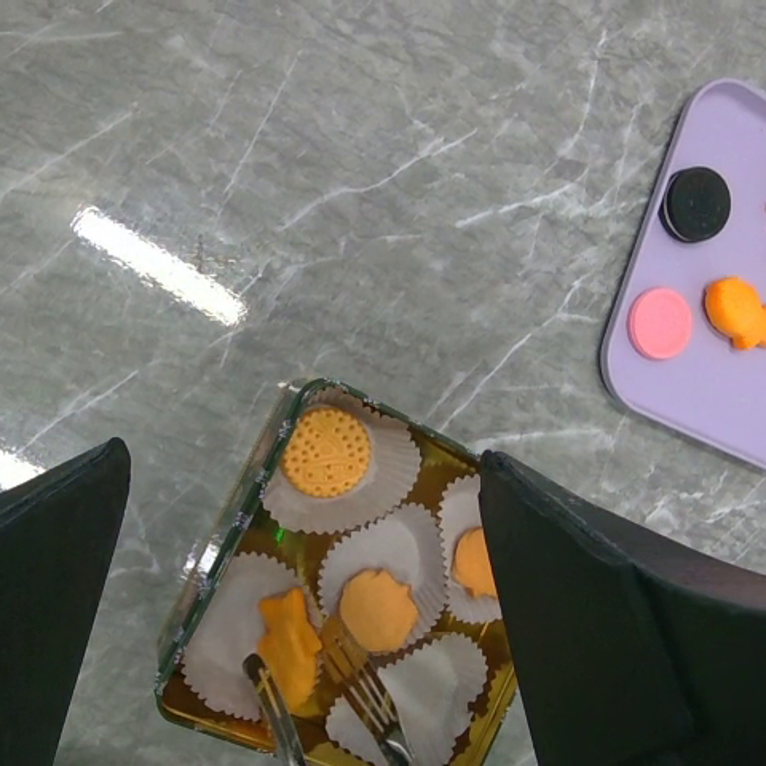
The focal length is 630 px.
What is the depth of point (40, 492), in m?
0.109
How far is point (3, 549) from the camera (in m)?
0.092
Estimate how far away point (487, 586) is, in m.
0.349
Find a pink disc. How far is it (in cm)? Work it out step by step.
Position in the image: (659, 319)
Opposite edges: (659, 288), (659, 359)
Size in pixels = 359 - 288 = 71 px
Real size ~ 4.5 cm
Depth = focal length * real size / size in pixels = 630 * 4.5 / 71 = 39.9 cm
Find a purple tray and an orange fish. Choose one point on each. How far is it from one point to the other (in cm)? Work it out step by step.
Purple tray: at (763, 406), depth ~ 41.5 cm
Orange fish: at (734, 310), depth ~ 38.5 cm
Offset in the image plane ~ 7.2 cm
Depth offset = 41.5 - 38.5 = 3.0 cm
Total distance = sqrt(offset in the image plane**2 + depth offset**2) = sqrt(7.2**2 + 3.0**2) = 7.8 cm
